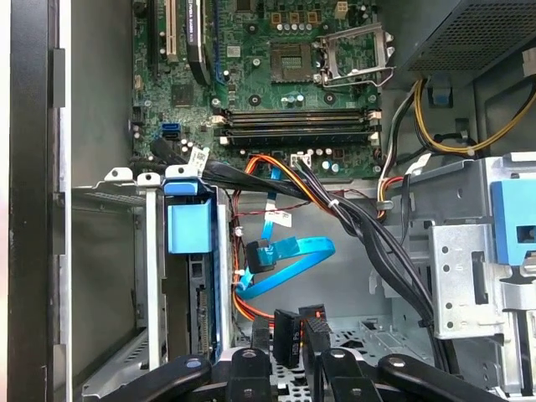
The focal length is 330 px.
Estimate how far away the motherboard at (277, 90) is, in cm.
32.6
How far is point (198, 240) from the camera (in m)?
0.180
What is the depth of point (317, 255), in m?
0.220
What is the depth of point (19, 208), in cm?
16.1
